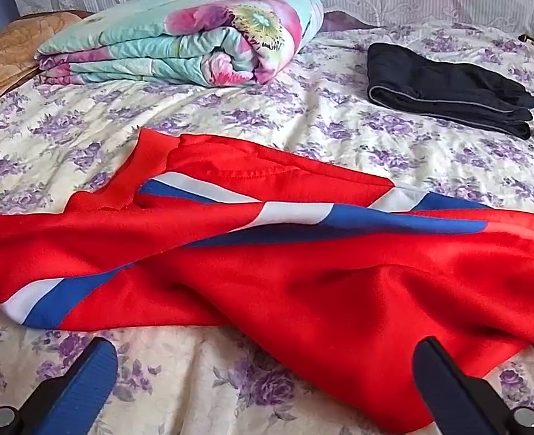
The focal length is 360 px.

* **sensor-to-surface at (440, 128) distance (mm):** 417
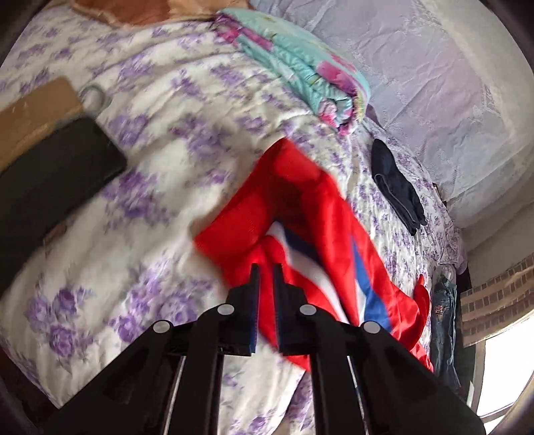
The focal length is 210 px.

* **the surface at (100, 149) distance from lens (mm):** 118
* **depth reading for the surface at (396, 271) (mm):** 358
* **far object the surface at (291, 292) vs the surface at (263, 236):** surface at (263, 236)
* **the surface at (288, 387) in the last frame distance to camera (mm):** 128
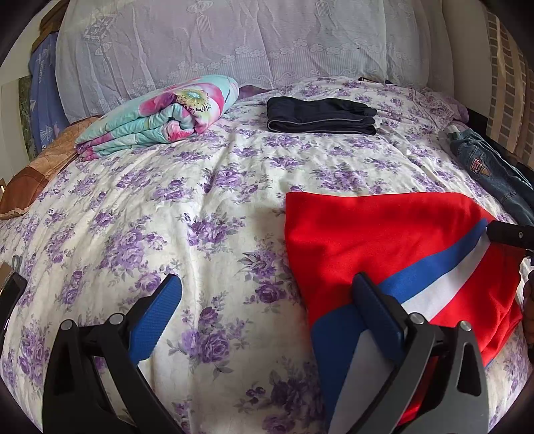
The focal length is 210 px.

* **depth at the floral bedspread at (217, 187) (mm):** 242
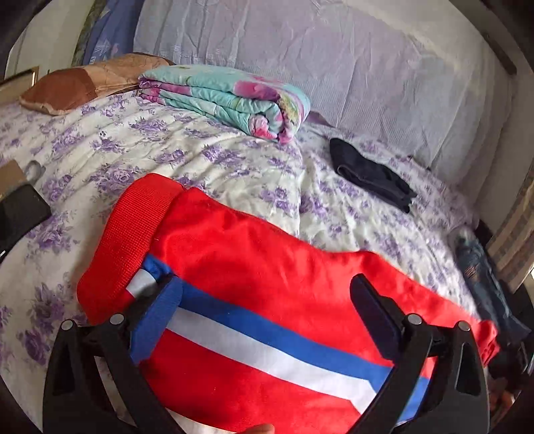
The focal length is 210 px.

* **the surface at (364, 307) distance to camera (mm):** 87
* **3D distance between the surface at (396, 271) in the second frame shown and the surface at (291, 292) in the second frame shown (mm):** 382
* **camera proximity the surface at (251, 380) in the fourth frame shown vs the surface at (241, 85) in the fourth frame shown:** surface at (251, 380) in the fourth frame shown
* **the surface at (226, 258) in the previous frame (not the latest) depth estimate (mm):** 167
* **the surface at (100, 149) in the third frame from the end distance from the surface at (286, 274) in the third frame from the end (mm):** 188
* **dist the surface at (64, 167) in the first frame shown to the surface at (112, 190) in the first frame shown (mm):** 98
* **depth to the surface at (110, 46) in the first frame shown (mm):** 487
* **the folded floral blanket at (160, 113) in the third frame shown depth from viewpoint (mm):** 361
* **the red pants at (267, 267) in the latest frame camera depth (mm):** 143
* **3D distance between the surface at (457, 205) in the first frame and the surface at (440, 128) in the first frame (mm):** 192
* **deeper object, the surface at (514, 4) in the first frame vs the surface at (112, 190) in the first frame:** surface at (514, 4) in the first frame
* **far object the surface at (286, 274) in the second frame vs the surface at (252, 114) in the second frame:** surface at (252, 114) in the second frame
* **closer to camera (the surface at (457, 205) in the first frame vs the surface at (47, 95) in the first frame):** surface at (457, 205) in the first frame
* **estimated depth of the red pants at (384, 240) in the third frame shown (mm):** 128
